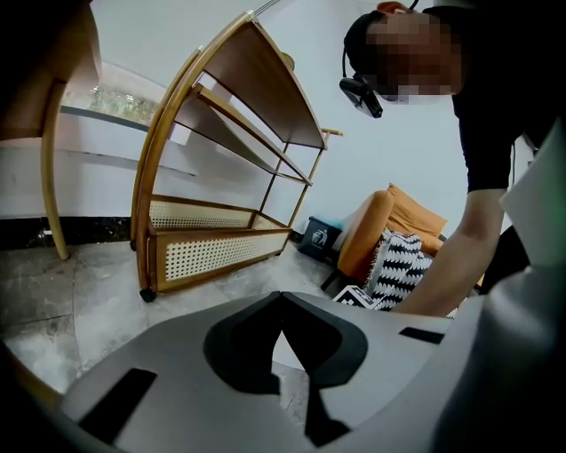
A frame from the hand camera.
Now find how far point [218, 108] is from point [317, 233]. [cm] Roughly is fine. about 92 centimetres
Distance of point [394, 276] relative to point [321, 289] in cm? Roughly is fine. about 34 centimetres
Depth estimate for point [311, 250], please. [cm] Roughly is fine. about 102 centimetres
